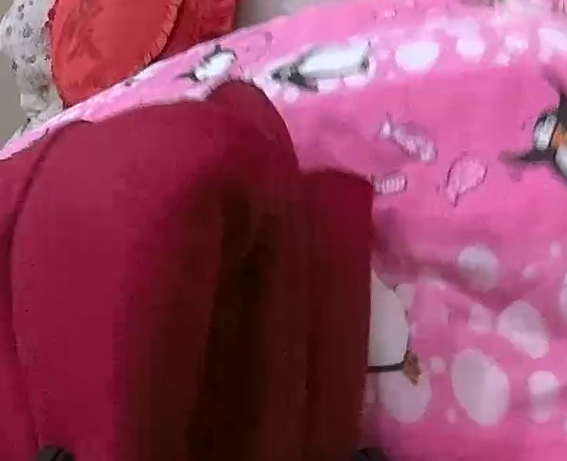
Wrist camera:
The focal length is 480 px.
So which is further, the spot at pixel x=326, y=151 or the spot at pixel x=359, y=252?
the spot at pixel x=326, y=151
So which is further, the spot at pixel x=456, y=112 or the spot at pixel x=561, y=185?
the spot at pixel x=456, y=112
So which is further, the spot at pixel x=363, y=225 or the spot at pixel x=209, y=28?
the spot at pixel x=209, y=28
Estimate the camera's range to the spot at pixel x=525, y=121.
approx. 15.5 cm
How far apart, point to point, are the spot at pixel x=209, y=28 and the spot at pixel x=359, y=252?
approx. 51.0 cm
